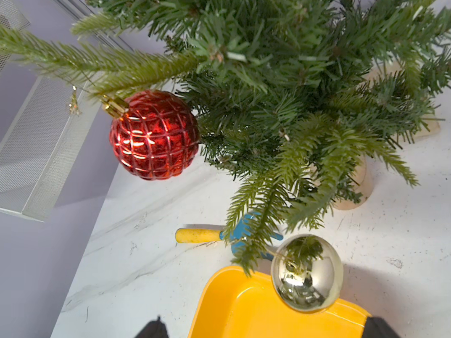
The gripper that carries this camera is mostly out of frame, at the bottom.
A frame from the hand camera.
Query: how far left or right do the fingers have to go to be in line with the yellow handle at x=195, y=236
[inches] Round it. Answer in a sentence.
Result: The lateral move that lines the hand up with the yellow handle at x=195, y=236 is 5in left.
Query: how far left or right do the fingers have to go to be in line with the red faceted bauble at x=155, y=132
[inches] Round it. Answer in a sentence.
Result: The lateral move that lines the hand up with the red faceted bauble at x=155, y=132 is 3in left.
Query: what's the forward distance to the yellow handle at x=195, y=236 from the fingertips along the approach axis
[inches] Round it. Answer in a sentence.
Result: The fingertips would draw level with the yellow handle at x=195, y=236 after a forward move of 14in.
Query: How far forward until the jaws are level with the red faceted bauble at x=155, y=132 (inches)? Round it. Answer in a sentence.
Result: Depth-wise, along the approach, the red faceted bauble at x=155, y=132 lies in front of the fingers by 4in.
